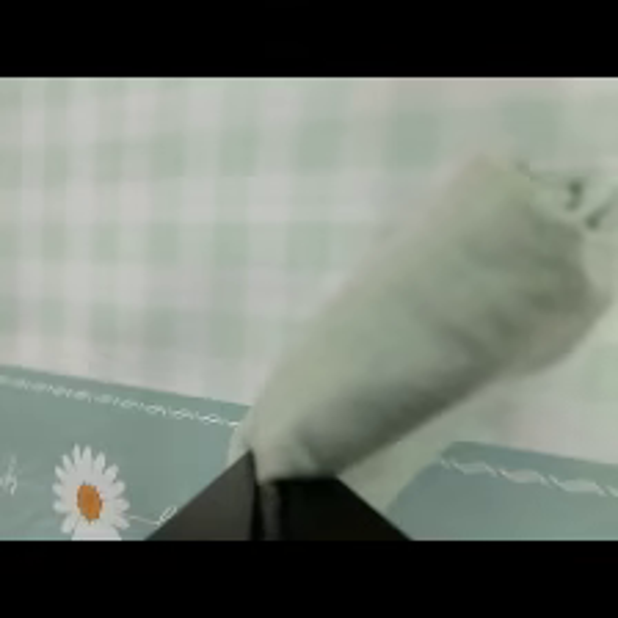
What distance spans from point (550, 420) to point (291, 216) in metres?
0.254

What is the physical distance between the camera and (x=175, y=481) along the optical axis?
24.78 inches

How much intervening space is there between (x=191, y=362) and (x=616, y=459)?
359mm

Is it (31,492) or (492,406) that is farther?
(31,492)

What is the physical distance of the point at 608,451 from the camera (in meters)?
0.420

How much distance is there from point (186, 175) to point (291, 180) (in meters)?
0.113

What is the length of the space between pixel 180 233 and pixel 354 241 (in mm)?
179

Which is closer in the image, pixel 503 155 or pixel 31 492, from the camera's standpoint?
pixel 503 155

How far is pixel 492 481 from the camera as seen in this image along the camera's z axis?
46.3cm

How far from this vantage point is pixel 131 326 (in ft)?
2.107

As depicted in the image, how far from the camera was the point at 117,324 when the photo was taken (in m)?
0.652

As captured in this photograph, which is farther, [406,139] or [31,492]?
[31,492]

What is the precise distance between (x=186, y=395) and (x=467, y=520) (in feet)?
0.916

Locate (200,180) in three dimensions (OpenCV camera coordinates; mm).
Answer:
(-62, -148, 576)

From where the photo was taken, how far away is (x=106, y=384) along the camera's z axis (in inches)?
26.40

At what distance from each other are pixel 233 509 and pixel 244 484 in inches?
0.61

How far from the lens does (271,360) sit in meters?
0.553

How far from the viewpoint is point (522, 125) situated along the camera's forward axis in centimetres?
42.4

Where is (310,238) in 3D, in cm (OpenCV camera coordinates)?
(3.5, -8.6, 52.1)

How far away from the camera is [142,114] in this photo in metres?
0.603

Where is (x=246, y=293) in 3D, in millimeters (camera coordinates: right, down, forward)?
(-19, -44, 561)
